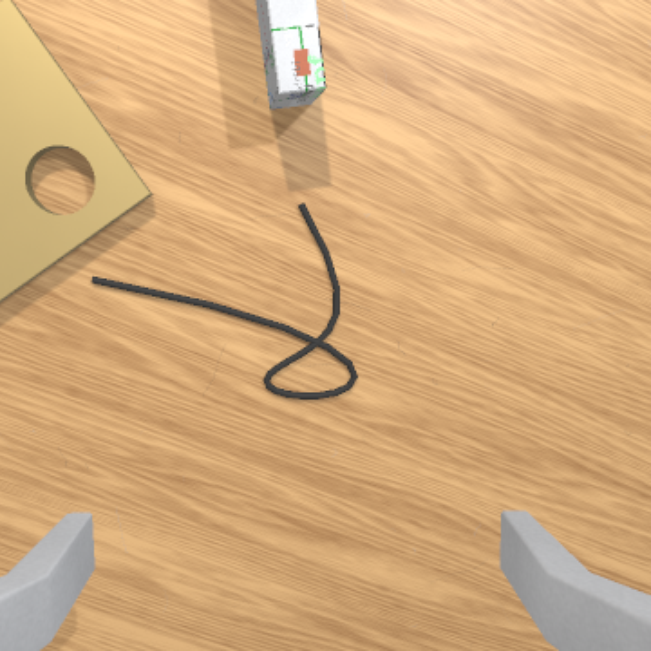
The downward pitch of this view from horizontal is 77 deg.
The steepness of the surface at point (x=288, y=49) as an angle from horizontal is 0 deg.
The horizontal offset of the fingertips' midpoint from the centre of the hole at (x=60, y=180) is 4.8 inches.
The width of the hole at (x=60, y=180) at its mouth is 1.4 inches.
